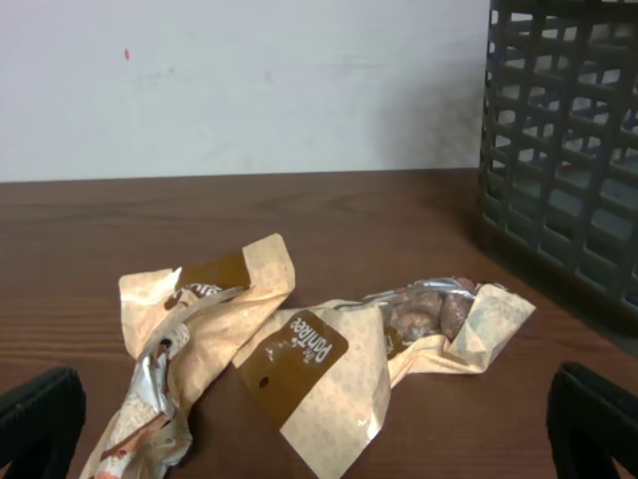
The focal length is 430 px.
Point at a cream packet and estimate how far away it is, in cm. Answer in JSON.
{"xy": [313, 363], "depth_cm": 26.9}
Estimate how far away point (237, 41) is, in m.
0.535
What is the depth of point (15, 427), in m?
0.073
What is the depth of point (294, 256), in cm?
44.2
